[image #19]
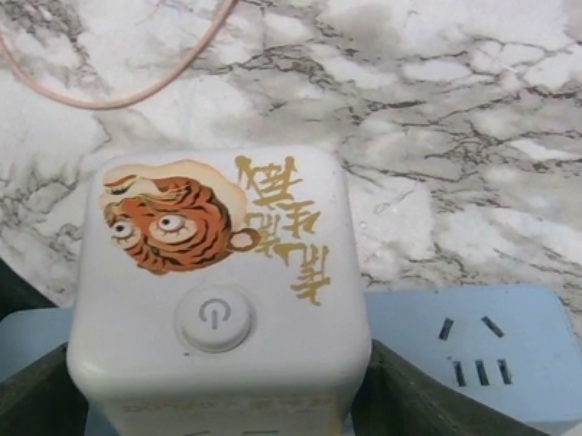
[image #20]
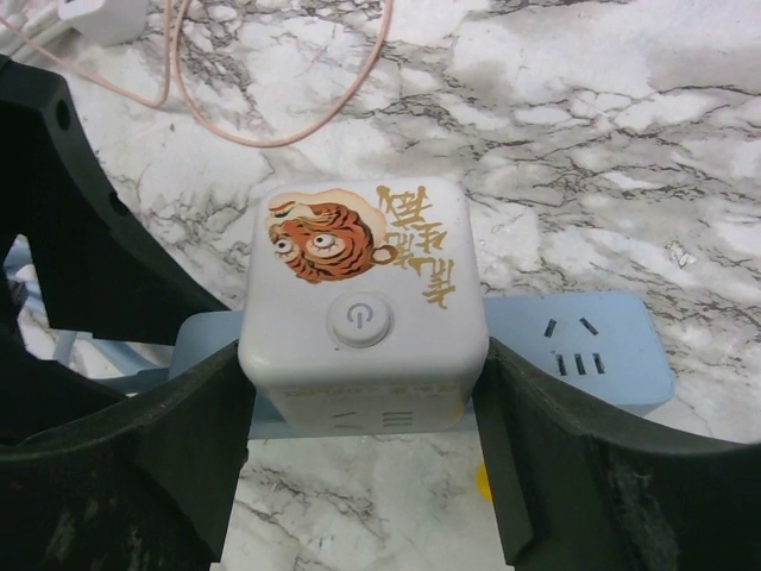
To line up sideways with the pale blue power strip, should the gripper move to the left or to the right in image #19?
right

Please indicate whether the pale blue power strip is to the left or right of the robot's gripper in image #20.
right

